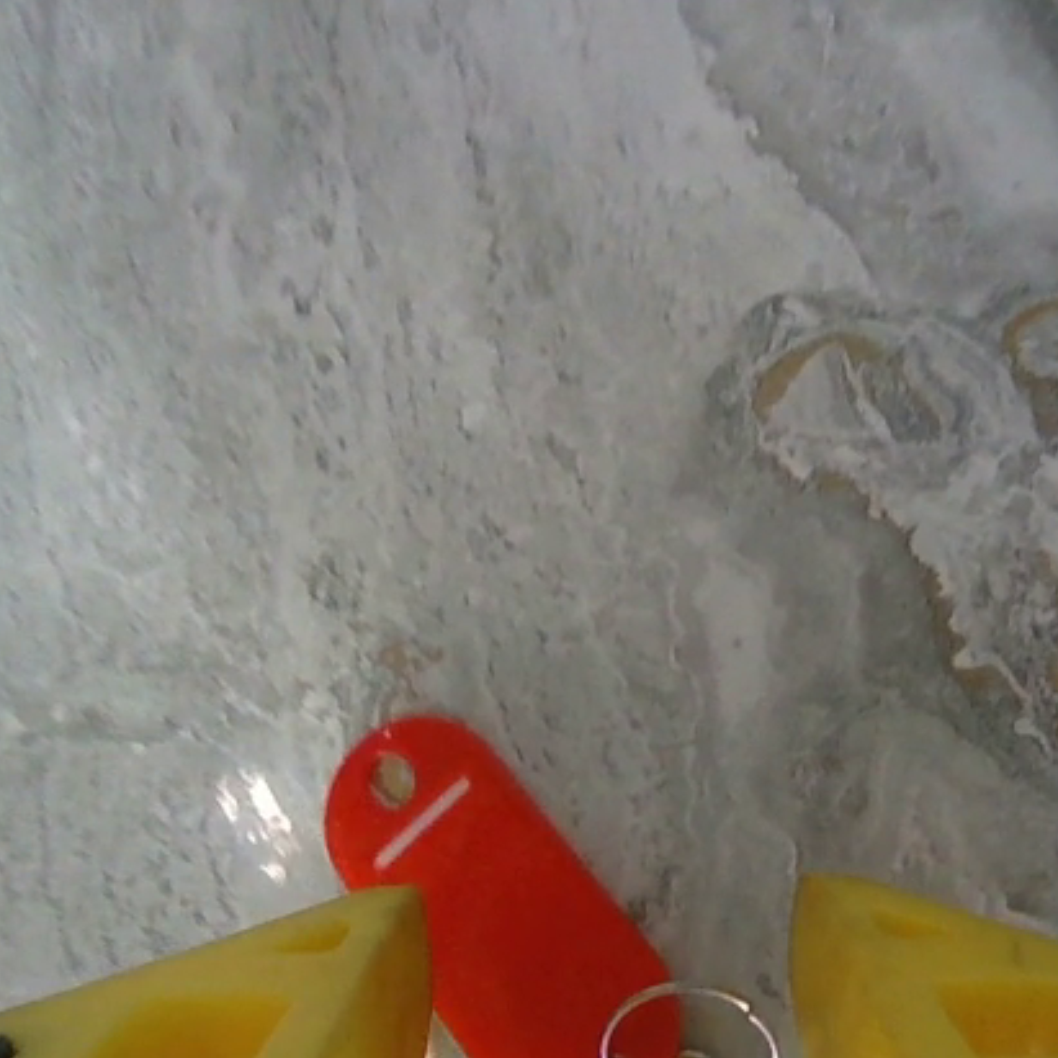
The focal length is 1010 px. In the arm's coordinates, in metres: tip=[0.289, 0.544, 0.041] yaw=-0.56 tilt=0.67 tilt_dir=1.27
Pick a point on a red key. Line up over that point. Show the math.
Red key: at (536, 958)
Spot straight below the gripper: (634, 910)
Gap right in the image ≈ -0.010 m
Gap up in the image ≈ -0.004 m
Image right, in the arm's axes = (cos(yaw), sin(yaw)) = (cos(-0.56), sin(-0.56)) = (0.847, -0.531)
Image up, in the arm's axes = (-sin(yaw), cos(yaw)) = (0.531, 0.847)
Move = gap right × image right + gap up × image up = -0.010 × (0.847, -0.531) + (-0.004) × (0.531, 0.847) = (-0.011, 0.002) m
Target = tip + move = (0.289, 0.544) + (-0.011, 0.002) = (0.278, 0.546) m
Length of the move = √((-0.011)² + 0.002²) = 0.011 m
Lined up to begin with (within 0.02 m)? 0.011 < 0.02, so yes
